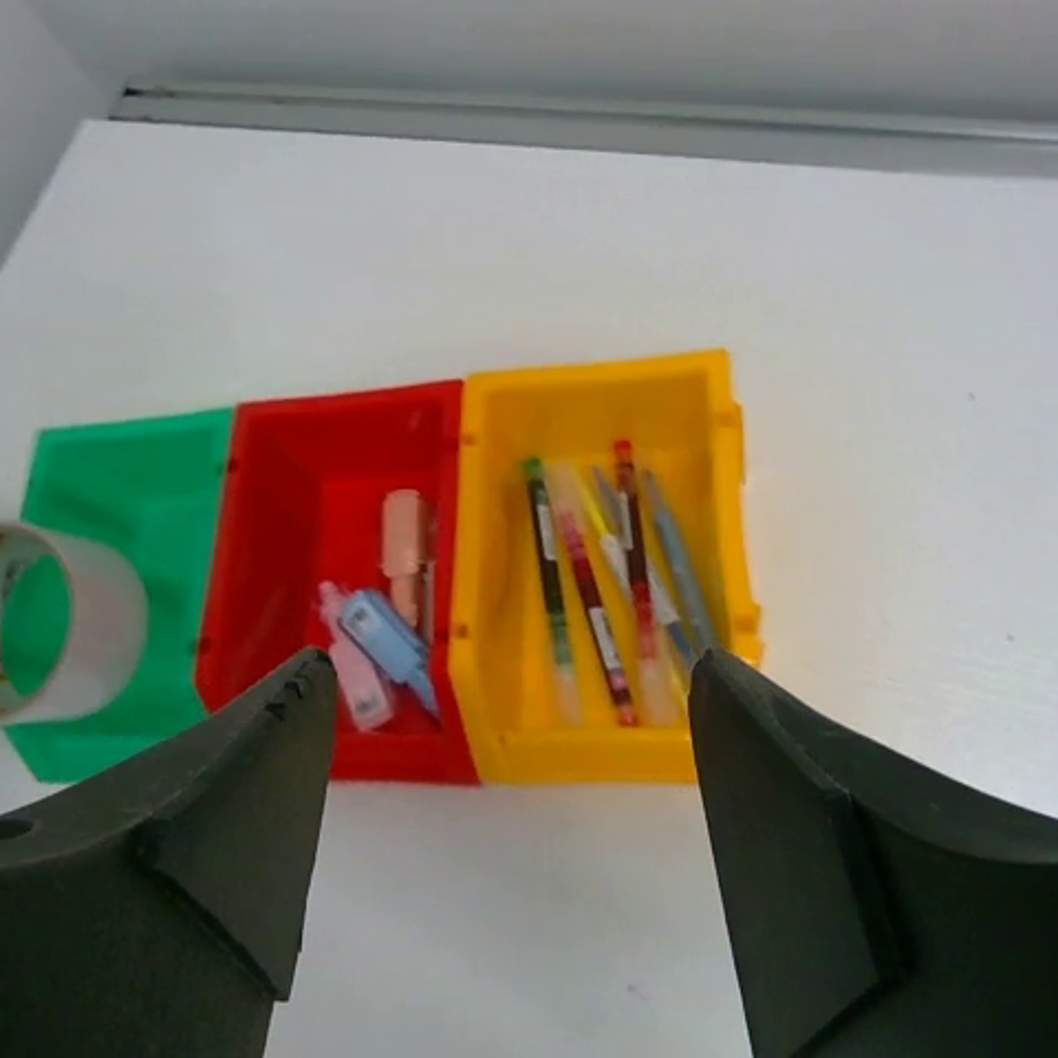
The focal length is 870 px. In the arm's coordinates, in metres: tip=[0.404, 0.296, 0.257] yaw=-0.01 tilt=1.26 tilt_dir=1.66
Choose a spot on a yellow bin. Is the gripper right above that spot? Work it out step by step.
Yellow bin: pixel (662, 402)
Going straight down, the gripper lands at: (684, 816)
Offset right in the picture ≈ 0.009 m, ignoring height (the point only appears left of the landing spot because of the viewpoint)
Offset up in the picture ≈ 0.177 m
Picture right, in the arm's axes = (cos(yaw), sin(yaw)) = (cos(-0.01), sin(-0.01)) = (1.000, -0.010)
Picture up, in the arm's axes = (-sin(yaw), cos(yaw)) = (0.010, 1.000)
Move = offset right × picture right + offset up × picture up = 0.009 × (1.000, -0.010) + 0.177 × (0.010, 1.000) = (0.011, 0.177) m
New position = tip + move = (0.404, 0.296) + (0.011, 0.177) = (0.415, 0.473) m
Length of the move = √(0.011² + 0.177²) = 0.177 m
Lined up (within 0.02 m)? 0.177 ≥ 0.02, so no
